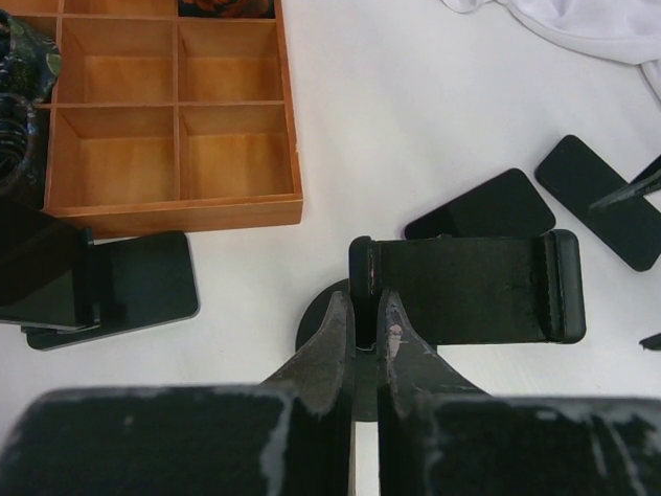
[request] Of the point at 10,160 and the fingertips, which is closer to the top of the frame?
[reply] the point at 10,160
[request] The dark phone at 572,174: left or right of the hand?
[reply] right
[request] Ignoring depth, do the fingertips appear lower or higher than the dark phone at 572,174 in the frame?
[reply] lower
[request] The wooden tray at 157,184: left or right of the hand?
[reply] left
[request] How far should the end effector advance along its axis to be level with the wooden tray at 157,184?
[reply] 193 millimeters
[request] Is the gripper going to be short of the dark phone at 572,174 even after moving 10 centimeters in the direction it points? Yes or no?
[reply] yes
